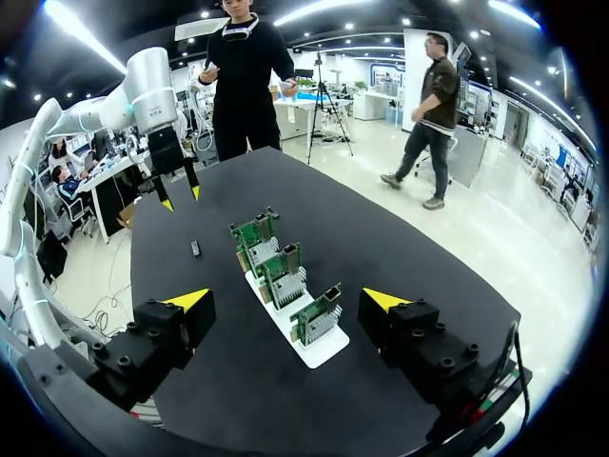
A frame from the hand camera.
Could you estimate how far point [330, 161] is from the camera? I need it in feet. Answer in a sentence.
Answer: The camera sees point [330, 161] at a depth of 8 ft.
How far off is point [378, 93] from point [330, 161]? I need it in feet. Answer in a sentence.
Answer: Between point [330, 161] and point [378, 93], the distance is 10 ft.
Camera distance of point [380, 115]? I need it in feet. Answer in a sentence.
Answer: Point [380, 115] has a depth from the camera of 14 ft.
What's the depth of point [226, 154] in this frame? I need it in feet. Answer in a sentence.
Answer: From the viewpoint of this photo, point [226, 154] is 4 ft away.
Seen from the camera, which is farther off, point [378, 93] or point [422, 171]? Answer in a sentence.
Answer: Seen from the camera, of point [378, 93] and point [422, 171] the further one is point [378, 93].
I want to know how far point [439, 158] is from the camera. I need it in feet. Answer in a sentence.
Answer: The distance between the lens and point [439, 158] is 5 ft.
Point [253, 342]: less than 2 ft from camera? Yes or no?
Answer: Yes
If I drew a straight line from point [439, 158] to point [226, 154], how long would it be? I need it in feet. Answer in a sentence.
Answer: Point [439, 158] and point [226, 154] are 6 ft apart.
